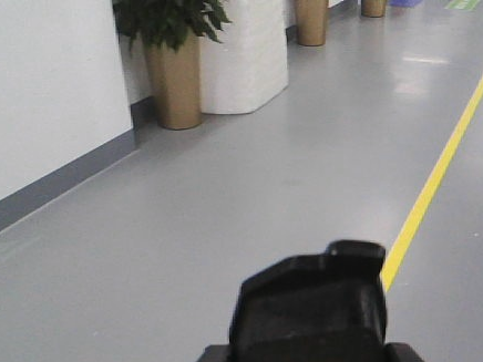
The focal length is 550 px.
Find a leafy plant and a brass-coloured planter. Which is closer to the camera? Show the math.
Leafy plant: pixel (161, 22), depth ≈ 256.5 cm
Brass-coloured planter: pixel (173, 71), depth ≈ 283.2 cm
Depths: 256.5 < 283.2
Answer: leafy plant
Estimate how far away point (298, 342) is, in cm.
12.4
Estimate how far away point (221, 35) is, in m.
2.97
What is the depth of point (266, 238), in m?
2.09
